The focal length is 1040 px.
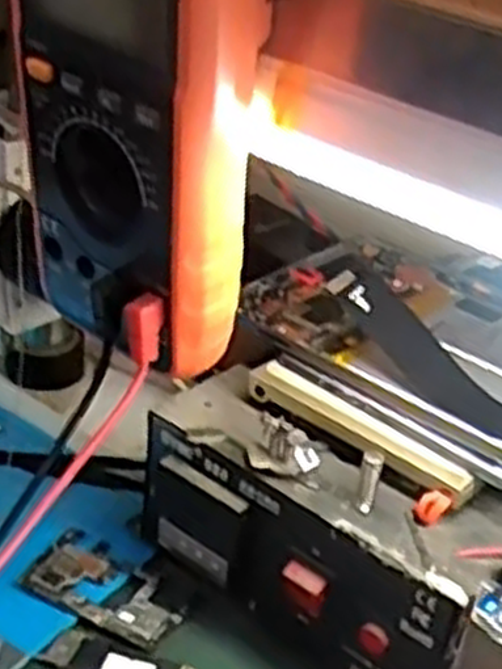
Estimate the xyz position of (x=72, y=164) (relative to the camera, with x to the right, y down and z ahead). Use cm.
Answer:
(-6.3, -6.0, 37.3)

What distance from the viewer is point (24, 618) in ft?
1.50

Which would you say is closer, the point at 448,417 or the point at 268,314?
the point at 448,417

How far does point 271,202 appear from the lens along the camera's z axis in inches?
27.33

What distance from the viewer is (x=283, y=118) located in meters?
0.36

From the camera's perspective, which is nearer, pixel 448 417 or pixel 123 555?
pixel 448 417

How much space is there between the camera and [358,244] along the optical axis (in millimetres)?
552

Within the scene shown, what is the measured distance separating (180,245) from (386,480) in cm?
13.7

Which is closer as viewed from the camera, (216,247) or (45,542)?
(216,247)

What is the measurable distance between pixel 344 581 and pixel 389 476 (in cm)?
4.7

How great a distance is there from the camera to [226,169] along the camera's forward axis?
35.7cm

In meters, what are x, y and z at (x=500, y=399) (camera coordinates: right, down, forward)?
(0.106, 0.028, 0.437)

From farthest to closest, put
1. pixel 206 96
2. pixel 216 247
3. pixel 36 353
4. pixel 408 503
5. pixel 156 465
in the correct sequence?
pixel 36 353 > pixel 156 465 > pixel 408 503 > pixel 216 247 > pixel 206 96

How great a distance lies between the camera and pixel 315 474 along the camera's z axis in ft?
1.41

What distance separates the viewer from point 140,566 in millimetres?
491

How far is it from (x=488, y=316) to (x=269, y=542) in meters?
0.16

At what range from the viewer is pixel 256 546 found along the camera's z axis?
43.5 cm

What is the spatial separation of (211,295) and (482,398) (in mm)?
134

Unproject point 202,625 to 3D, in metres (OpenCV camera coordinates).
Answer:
(-0.022, 0.135, 0.475)

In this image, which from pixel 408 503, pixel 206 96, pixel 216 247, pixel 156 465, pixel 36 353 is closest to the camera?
pixel 206 96

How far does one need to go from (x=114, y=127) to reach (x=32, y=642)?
0.23 metres

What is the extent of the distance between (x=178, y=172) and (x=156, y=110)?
0.070 feet

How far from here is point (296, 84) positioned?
0.35m
